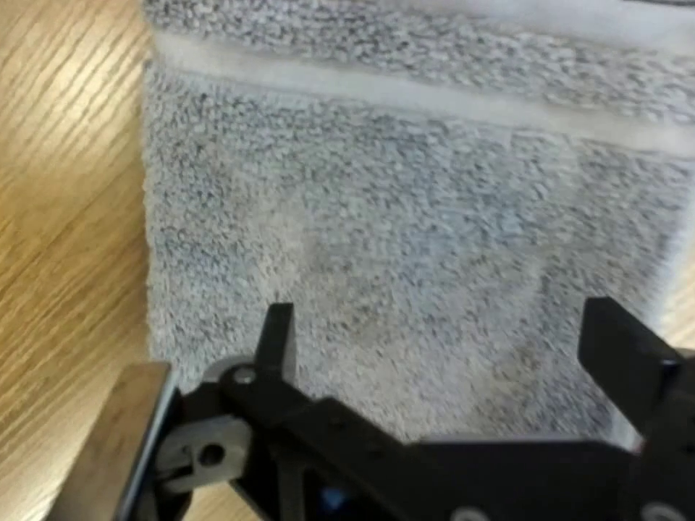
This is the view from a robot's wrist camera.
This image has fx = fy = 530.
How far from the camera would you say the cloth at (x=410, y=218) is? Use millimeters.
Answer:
189 millimeters
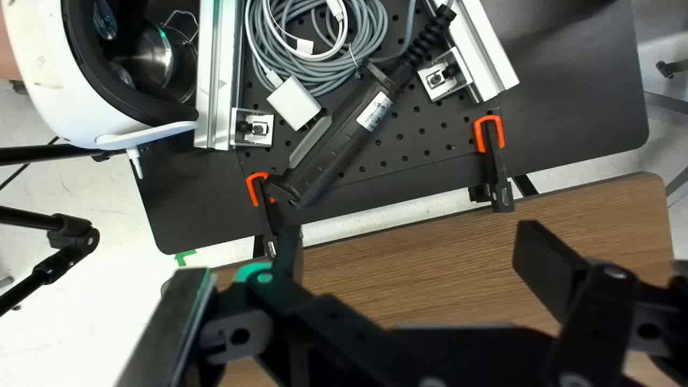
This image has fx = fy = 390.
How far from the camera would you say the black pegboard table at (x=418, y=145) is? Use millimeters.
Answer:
465 millimeters
